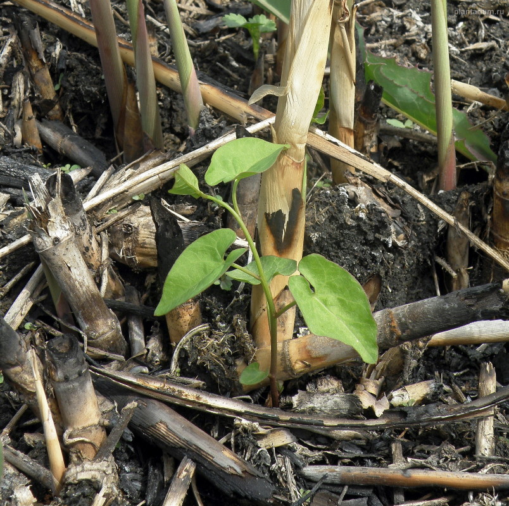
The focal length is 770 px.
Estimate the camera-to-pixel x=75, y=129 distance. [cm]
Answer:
39.1 cm
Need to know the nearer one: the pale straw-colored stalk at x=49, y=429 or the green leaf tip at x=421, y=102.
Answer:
the pale straw-colored stalk
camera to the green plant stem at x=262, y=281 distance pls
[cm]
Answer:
24.7 cm
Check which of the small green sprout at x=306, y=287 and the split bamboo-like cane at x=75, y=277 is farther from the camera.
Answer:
the split bamboo-like cane
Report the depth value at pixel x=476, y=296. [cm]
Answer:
24.7 cm
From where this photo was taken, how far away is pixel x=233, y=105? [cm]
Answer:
35.5 cm
